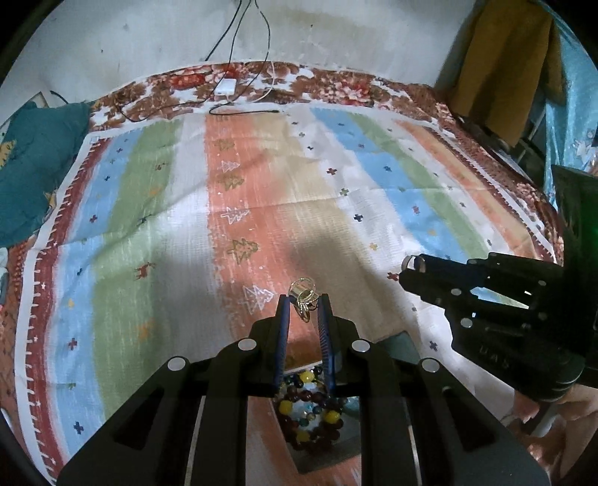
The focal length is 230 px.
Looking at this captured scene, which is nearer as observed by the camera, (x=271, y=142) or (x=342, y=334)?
(x=342, y=334)

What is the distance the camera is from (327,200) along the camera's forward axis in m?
0.378

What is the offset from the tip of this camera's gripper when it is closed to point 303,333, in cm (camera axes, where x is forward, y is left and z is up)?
(11.3, 0.0, -6.1)

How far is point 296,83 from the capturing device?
0.697 metres

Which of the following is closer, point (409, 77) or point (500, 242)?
point (500, 242)

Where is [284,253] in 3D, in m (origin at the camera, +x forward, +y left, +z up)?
(0.304, 0.025, -0.008)

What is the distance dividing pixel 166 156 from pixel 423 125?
96.2 cm

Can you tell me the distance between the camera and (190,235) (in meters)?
0.293

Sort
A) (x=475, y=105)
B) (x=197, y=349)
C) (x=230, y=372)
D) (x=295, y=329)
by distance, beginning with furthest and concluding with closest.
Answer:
1. (x=475, y=105)
2. (x=295, y=329)
3. (x=197, y=349)
4. (x=230, y=372)

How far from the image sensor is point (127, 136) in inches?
16.80

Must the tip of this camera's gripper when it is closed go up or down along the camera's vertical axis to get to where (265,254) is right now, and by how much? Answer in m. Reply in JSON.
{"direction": "up", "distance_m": 0.026}

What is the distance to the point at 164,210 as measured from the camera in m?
0.296

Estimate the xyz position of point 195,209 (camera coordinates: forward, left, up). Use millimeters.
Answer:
(316, 162, 56)

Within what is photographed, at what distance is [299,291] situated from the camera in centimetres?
13.0

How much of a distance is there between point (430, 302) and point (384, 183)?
34.8cm

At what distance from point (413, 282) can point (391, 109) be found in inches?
36.30

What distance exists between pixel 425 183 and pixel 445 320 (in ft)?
1.119

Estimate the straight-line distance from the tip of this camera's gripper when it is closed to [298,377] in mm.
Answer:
119

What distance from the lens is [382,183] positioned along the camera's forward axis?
429 millimetres

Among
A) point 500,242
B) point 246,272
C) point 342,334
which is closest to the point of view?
point 342,334

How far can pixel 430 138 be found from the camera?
70.3cm

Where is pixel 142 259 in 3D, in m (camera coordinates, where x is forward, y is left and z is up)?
(0.258, 0.218, -0.017)

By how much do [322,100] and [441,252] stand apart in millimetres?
642

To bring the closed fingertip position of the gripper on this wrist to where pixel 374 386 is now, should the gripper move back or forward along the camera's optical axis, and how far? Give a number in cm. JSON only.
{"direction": "back", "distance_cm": 7.2}

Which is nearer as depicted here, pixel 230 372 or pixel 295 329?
pixel 230 372

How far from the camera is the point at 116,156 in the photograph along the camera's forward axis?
0.375 meters

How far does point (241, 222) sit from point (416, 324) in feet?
0.908
